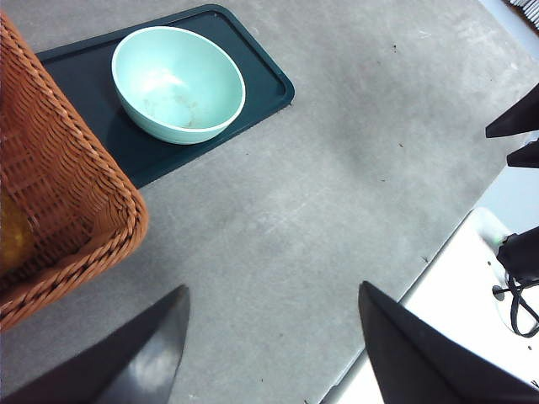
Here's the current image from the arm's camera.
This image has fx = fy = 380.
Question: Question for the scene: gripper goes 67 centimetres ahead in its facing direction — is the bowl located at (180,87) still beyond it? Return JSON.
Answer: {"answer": false}

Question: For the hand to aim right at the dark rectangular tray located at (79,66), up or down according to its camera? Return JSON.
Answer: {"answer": "up"}

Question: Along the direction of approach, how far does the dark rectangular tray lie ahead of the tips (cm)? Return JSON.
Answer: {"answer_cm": 30.2}

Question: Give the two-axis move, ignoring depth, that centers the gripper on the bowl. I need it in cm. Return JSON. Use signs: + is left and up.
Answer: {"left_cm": 10.4, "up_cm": 4.2}

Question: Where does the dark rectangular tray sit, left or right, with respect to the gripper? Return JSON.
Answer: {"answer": "left"}

